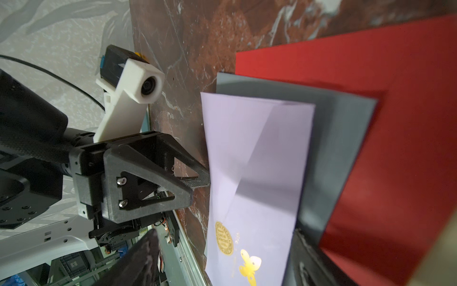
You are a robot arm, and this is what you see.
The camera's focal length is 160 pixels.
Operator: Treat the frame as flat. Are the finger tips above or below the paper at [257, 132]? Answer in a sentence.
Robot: The finger tips appear below the paper at [257, 132] in the frame.
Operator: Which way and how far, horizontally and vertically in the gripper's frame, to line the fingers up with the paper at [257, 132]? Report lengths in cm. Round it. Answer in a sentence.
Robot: The in-plane displacement from the gripper axis to the paper at [257, 132] amounts to 2cm to the right and 5cm up.
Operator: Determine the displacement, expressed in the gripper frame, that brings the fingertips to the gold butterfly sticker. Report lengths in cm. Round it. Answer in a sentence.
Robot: I can touch the gold butterfly sticker with my fingertips by moving 2cm to the right, 5cm down and 2cm forward.
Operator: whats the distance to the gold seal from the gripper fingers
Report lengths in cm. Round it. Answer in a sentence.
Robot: The Euclidean distance from the gripper fingertips to the gold seal is 8cm.
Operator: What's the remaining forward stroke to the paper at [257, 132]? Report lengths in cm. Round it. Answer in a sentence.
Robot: Projected onto the approach axis, the distance from the fingertips to the paper at [257, 132] comes to 3cm.
